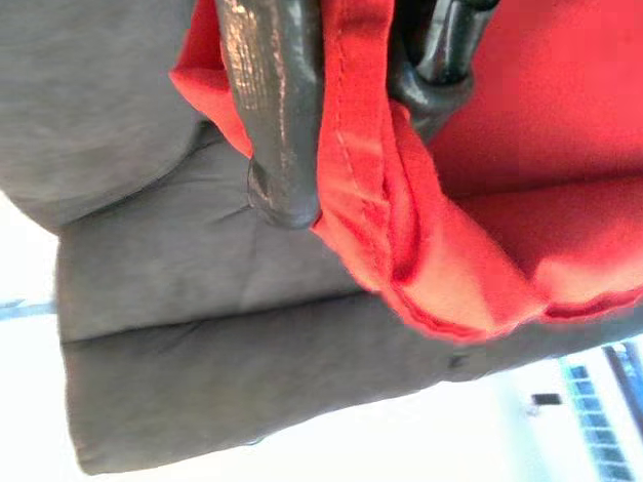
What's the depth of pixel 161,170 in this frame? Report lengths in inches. It's roughly 24.7 in from the lens.
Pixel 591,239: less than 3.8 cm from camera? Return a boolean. False
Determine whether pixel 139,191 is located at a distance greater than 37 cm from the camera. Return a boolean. True
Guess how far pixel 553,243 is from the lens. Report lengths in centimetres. Estimated at 7.9 cm.
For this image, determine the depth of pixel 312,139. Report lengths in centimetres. Close to 6.5 cm.
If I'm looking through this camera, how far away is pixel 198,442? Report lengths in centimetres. 66.3 cm or so.
